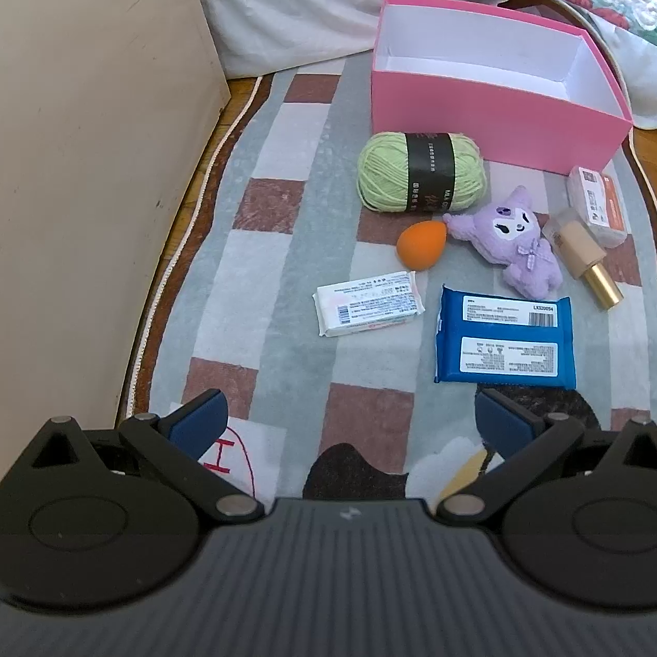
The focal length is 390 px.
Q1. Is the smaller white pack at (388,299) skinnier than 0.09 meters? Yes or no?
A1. yes

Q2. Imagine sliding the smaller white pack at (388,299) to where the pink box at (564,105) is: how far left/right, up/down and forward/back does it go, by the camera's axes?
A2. right: 0.179 meters, up: 0.192 meters and back: 0.027 meters

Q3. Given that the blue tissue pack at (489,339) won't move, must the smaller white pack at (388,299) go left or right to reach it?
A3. right

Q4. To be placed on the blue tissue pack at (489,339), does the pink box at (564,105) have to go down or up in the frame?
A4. down

